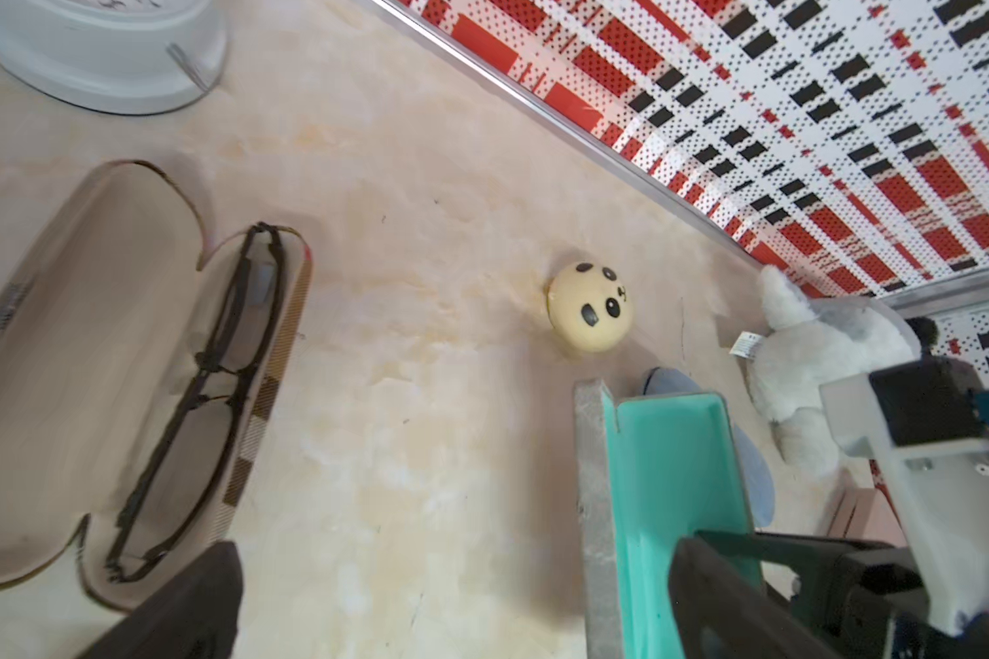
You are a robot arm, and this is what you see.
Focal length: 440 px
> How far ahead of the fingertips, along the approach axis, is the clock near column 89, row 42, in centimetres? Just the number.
16.7
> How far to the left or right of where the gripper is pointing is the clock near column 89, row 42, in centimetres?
left by 16.4
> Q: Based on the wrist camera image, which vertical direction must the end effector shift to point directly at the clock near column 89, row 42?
up
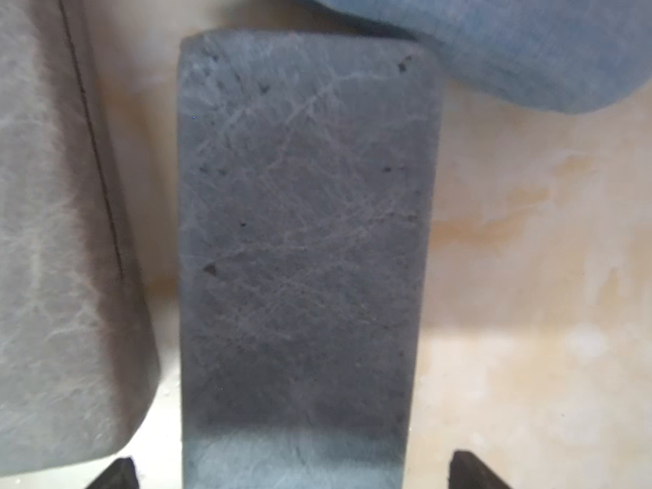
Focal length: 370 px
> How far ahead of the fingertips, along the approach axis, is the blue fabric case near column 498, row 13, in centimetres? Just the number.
4.6
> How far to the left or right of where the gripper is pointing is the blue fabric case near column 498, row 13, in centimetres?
right by 5.1
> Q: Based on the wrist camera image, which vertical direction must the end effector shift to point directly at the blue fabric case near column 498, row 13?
up
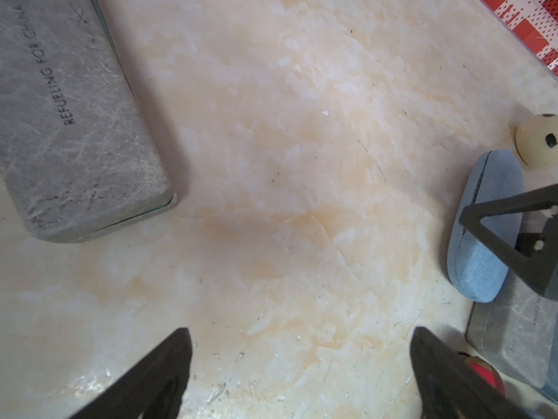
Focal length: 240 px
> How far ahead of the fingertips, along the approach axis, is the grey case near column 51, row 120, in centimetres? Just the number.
6.4
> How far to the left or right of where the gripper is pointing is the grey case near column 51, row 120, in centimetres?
left by 12.7
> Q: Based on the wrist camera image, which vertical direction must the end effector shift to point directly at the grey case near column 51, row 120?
up
